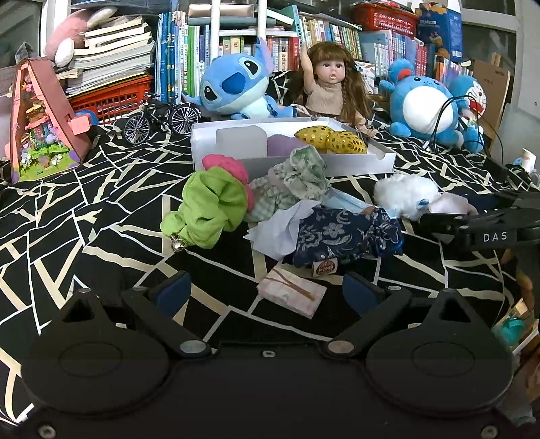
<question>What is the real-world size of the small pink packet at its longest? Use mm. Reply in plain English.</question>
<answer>A ruler laid along the small pink packet would read about 43 millimetres.</answer>
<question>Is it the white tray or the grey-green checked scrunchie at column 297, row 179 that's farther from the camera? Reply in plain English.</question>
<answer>Measured from the camera, the farther of the white tray and the grey-green checked scrunchie at column 297, row 179 is the white tray.</answer>
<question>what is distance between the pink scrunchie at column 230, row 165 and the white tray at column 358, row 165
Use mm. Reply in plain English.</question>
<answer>From the pink scrunchie at column 230, row 165 to the white tray it is 214 millimetres.</answer>
